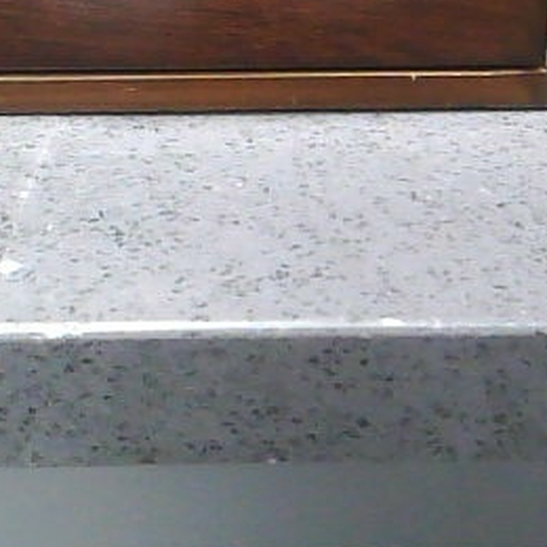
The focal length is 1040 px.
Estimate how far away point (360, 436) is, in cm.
24.8
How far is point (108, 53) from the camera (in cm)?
34.1
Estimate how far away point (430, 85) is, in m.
0.342
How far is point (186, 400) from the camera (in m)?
0.244
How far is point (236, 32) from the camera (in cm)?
33.9
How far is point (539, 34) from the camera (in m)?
0.337
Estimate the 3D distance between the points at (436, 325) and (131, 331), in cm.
7.0
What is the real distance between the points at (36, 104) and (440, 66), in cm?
13.5
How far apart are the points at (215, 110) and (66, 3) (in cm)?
6.0
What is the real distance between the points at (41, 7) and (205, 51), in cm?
5.5
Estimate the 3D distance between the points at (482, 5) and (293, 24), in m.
0.061
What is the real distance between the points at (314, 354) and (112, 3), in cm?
14.6
